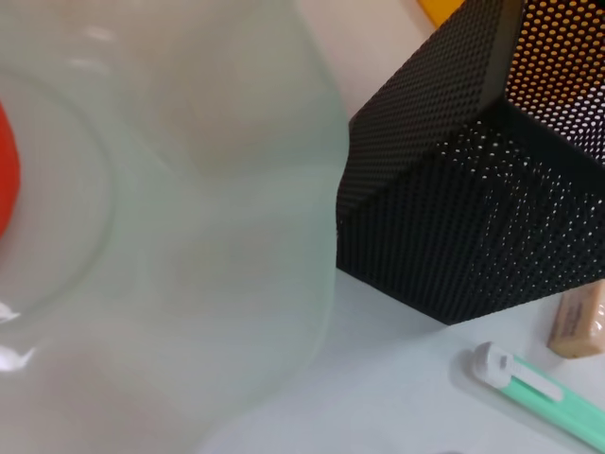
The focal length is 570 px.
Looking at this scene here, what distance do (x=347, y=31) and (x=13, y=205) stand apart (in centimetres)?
17.2

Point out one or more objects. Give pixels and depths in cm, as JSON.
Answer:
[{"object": "pen holder", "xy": [473, 217], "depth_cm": 17.1}, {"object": "eraser", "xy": [580, 322], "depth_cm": 24.8}, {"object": "fruit plate", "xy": [235, 236], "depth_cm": 18.6}, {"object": "art knife", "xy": [539, 387], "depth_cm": 23.0}]

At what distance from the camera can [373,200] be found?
0.599ft

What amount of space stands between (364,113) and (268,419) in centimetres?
12.7

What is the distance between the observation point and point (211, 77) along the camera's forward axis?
0.674 feet

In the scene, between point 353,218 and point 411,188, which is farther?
point 353,218

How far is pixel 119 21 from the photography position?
215mm

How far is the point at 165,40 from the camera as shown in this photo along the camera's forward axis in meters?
0.211

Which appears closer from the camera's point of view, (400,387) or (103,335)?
(103,335)

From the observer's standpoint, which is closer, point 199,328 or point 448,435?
point 199,328

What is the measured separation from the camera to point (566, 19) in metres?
0.189

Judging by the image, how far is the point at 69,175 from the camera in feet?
0.654

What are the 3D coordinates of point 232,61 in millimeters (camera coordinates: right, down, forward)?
(-22, -58, 200)

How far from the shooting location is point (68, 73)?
211 millimetres

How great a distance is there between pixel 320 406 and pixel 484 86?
0.405 ft

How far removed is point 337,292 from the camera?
0.225 meters

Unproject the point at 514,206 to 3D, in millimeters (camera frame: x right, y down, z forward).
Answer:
(61, -6, 161)

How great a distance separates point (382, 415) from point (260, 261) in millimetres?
84
